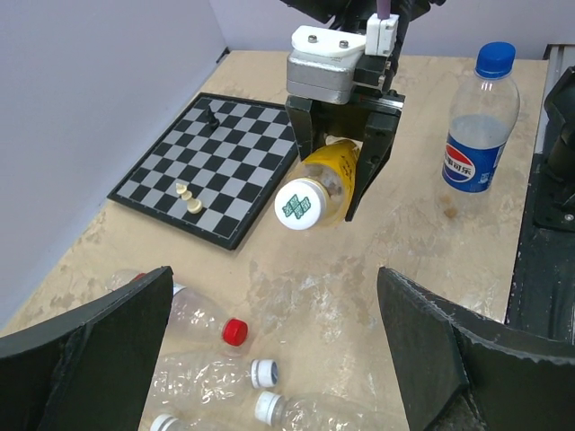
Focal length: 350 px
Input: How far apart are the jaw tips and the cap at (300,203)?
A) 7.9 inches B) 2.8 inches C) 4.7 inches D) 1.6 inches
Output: B) 2.8 inches
